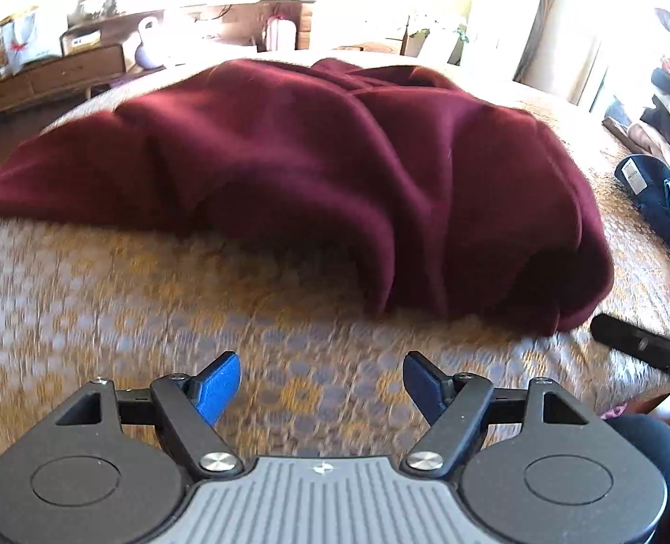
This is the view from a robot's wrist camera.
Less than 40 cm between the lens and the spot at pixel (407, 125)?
Yes

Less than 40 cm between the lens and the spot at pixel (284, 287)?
Yes

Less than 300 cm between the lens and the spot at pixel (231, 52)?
Yes

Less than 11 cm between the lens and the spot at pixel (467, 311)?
No

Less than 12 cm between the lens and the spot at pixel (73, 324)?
No

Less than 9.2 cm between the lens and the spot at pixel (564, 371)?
No

